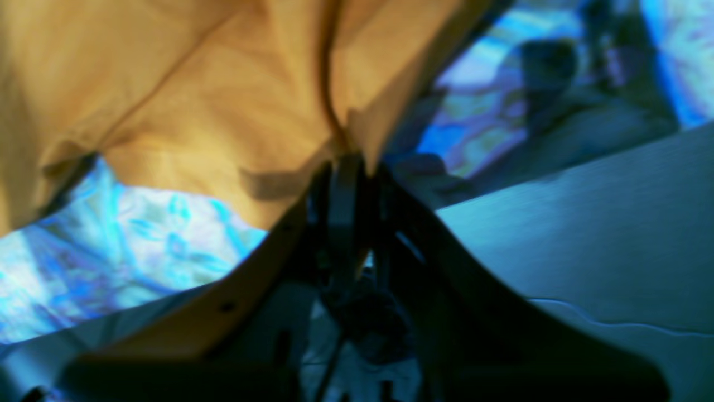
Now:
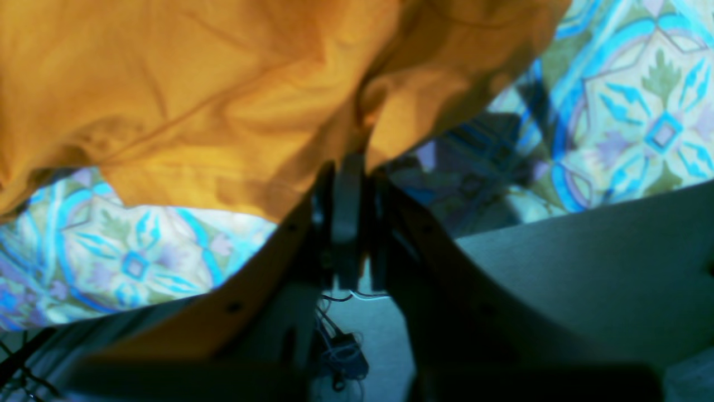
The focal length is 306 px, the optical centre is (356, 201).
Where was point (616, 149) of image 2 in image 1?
out of view
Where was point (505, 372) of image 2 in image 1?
on the gripper
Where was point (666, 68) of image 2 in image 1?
out of view
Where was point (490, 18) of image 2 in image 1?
out of view
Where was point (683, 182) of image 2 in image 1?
out of view
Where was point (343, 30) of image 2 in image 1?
out of view
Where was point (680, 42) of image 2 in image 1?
out of view
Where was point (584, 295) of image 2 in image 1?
out of view
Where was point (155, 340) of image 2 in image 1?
on the gripper
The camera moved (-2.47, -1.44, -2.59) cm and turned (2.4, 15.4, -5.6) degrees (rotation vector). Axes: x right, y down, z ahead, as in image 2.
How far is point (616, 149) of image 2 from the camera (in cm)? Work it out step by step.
In image 1: out of view, so can't triangulate
Depth: about 12.5 cm
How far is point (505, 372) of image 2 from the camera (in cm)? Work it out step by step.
In image 1: it moves with the camera, so can't triangulate
Depth: about 3.8 cm
